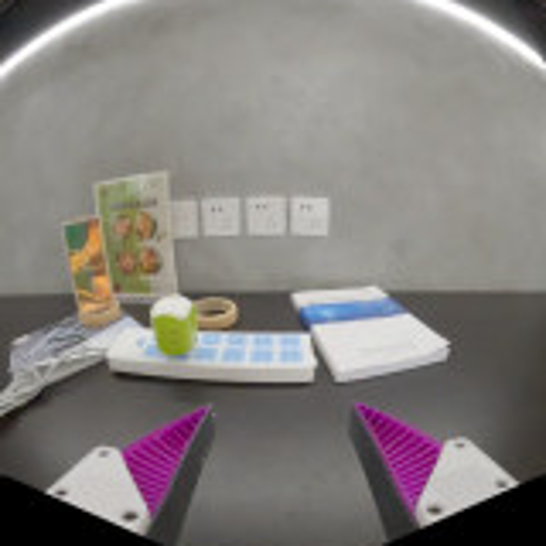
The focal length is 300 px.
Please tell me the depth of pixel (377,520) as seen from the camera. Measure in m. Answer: 0.192 metres
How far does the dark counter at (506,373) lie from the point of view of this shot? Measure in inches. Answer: 14.6 inches
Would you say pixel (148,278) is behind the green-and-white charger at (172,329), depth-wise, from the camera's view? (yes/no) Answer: Yes
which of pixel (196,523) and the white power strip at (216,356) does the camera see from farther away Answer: The white power strip at (216,356)
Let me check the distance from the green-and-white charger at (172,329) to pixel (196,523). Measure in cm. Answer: 25.1 centimetres
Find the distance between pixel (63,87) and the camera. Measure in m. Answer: 0.554 metres
